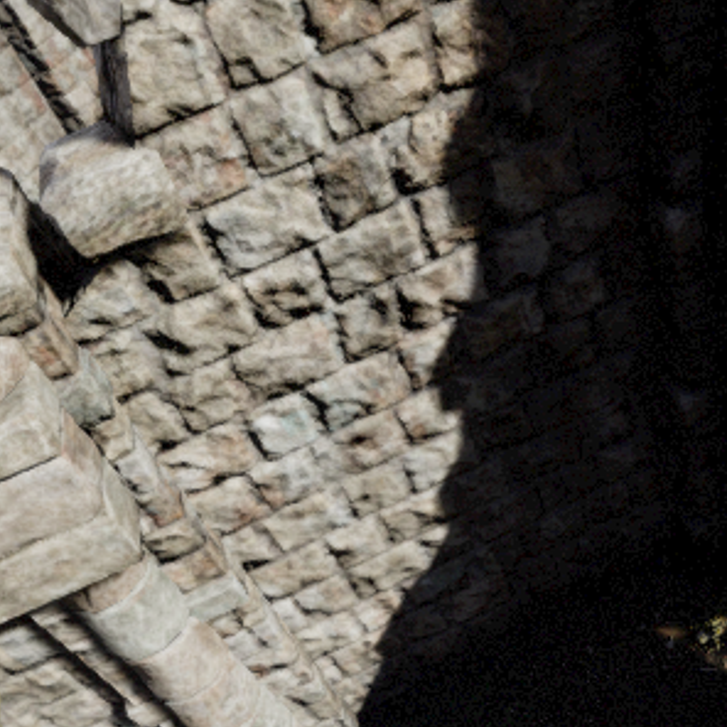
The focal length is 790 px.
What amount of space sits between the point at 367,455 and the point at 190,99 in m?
2.79

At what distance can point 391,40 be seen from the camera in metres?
4.26

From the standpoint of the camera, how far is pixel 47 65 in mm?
11200

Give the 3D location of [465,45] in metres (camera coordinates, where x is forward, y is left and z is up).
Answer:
(4.40, -0.55, 1.71)

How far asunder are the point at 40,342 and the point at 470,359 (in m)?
2.84

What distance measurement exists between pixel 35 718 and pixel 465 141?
5.58 metres

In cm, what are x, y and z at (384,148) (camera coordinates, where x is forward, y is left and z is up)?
(456, -12, 120)

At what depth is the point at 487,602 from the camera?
724 cm

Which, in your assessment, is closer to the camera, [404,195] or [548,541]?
[404,195]

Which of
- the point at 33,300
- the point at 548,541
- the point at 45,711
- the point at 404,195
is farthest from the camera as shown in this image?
the point at 548,541

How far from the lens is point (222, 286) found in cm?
470

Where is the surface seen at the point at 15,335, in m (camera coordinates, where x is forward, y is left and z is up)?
(4.15, 1.84, 0.14)

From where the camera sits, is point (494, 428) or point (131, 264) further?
point (494, 428)

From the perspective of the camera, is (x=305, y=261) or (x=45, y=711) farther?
(x=45, y=711)

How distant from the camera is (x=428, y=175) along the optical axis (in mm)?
4734

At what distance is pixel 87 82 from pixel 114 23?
886cm

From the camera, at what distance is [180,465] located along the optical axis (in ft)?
17.4

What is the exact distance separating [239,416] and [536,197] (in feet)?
7.82

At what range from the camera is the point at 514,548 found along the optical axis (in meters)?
6.92

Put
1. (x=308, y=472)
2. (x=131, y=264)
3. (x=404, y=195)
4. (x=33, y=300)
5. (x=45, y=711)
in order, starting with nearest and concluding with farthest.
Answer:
(x=33, y=300) → (x=131, y=264) → (x=404, y=195) → (x=308, y=472) → (x=45, y=711)

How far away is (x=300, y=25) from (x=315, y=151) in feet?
2.09

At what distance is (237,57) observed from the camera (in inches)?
160

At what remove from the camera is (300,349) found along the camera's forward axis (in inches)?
201
